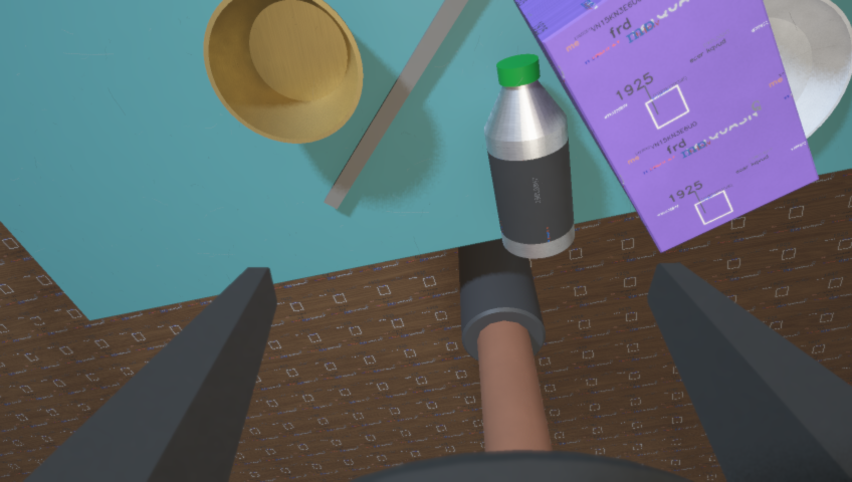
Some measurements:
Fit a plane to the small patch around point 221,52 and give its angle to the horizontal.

73 deg

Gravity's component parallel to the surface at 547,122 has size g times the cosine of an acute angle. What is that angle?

47 deg

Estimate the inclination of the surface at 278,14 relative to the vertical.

90 deg

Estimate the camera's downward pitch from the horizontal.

55 deg

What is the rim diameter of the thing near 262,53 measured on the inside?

4 in

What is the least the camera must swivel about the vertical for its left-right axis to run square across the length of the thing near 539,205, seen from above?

15 deg

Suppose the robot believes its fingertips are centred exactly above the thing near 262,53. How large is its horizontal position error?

5 in

